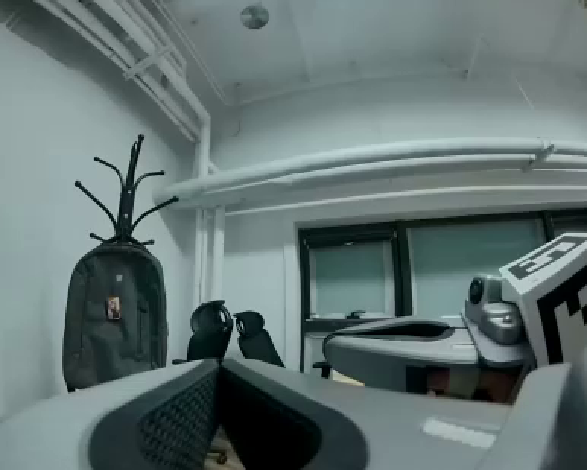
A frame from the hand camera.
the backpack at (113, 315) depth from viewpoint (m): 0.5
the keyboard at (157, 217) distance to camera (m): no keyboard in view
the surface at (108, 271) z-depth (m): 0.5
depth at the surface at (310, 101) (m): 2.1
